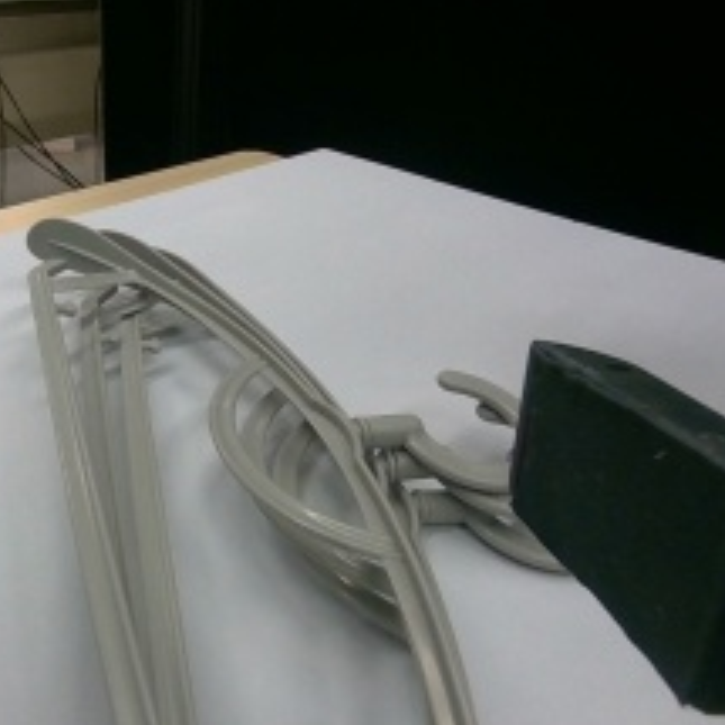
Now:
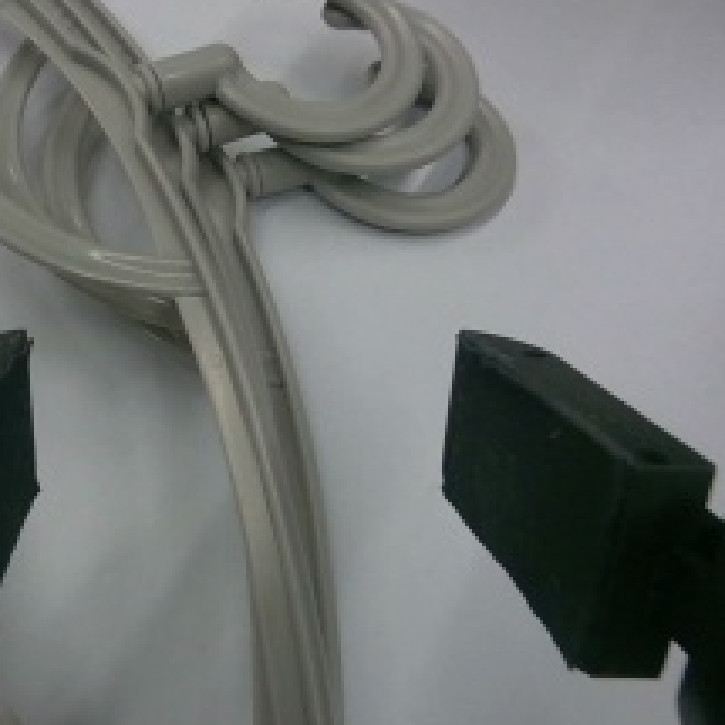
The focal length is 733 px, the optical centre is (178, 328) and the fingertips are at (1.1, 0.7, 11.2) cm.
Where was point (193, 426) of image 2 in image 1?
[377, 673]
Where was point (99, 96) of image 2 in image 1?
[327, 430]
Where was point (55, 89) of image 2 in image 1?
[281, 427]
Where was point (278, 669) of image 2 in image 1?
out of view
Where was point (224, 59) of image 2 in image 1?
[412, 423]
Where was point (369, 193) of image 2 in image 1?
[510, 534]
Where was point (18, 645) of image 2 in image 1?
out of view
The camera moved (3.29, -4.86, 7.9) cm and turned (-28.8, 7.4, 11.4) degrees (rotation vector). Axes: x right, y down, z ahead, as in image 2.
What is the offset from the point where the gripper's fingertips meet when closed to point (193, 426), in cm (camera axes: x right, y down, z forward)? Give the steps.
Same point in image 1: (377, 673)
Lens distortion: small
Corrected for the turn = (377, 673) rotated by (28.8, -7.4, -11.4) degrees = (287, 249)
Disparity in y = 249 - 426 = -177 px
Pixels from centre = 249 - 328 = -79 px
Depth = (focal length · move down - pixels from centre · move ahead) / disparity = (733 · (-4.86) - (-79) · 7.9) / (-177) = (-3562.38 - (-624.1)) / (-177) = -2938.28 / (-177) = 16.6 cm
Right of the camera = (x - centre x) · depth / focal length = (193 - 178) · 16.6 / 733 = 0.3 cm
Down from the camera = (y - centre y) · depth / focal length = (426 - 328) · 16.6 / 733 = 2.2 cm
From the fingertips = (right, down, depth) - fingertips = (0.3, 2.2, 16.6) - (1.1, 0.7, 11.2) = (-0.8, 1.5, 5.4) cm
Between the fingers? no
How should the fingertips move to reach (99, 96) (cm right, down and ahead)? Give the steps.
Same point in image 1: (327, 430)
Lens distortion: small
Corrected for the turn = (327, 430) rotated by (28.8, -7.4, -11.4) degrees = (215, 28)
Disparity in x = 215 - 99 = 116 px
Pixels from centre = 215 - 178 = 37 px
Depth = (focal length · move right - pixels from centre · move ahead) / disparity = (733 · 3.29 - 37 · 7.9) / 116 = (2411.57 - 292.3) / 116 = 2119.27 / 116 = 18.3 cm
Right of the camera = (x - centre x) · depth / focal length = (99 - 178) · 18.3 / 733 = -2.0 cm
Down from the camera = (y - centre y) · depth / focal length = (96 - 328) · 18.3 / 733 = -5.8 cm
From the fingertips = (right, down, depth) - fingertips = (-2.0, -5.8, 18.3) - (1.1, 0.7, 11.2) = (-3.1, -6.5, 7.1) cm
Between the fingers? no
